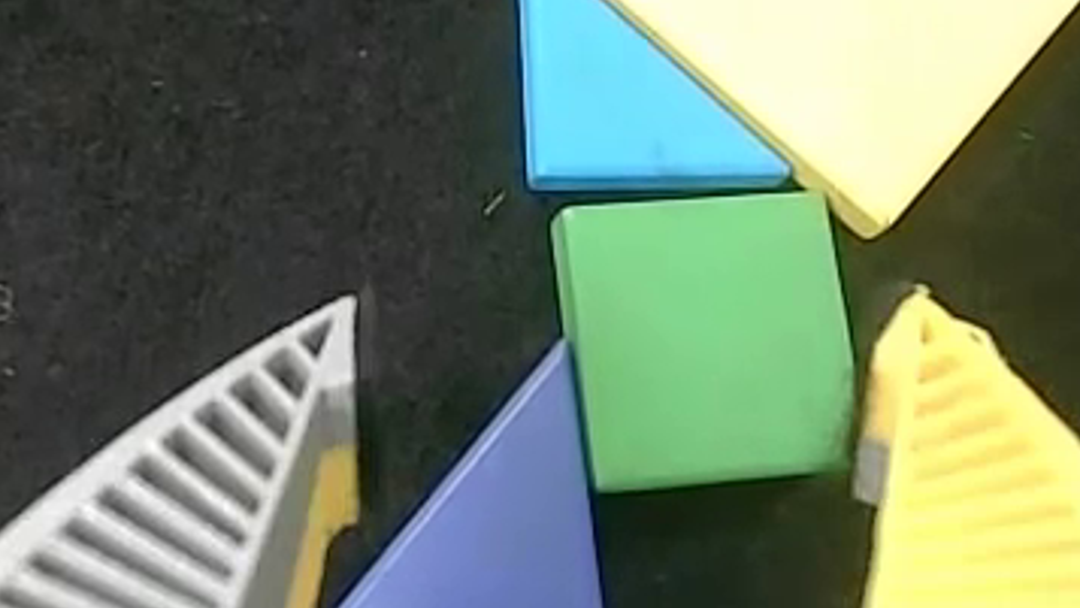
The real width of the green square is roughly 3.6 centimetres.
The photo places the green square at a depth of 17.2 centimetres.
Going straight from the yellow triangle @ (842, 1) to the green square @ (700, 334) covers 5.2 centimetres.
